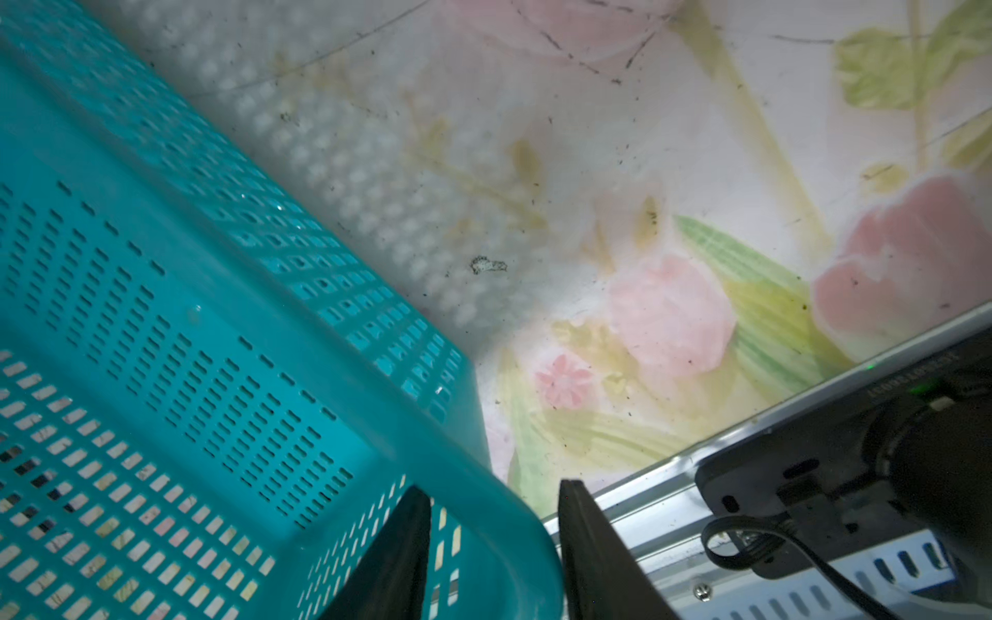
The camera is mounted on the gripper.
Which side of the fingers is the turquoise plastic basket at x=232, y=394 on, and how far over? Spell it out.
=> sixteen centimetres to the left
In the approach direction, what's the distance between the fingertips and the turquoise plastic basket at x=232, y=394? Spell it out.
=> eleven centimetres
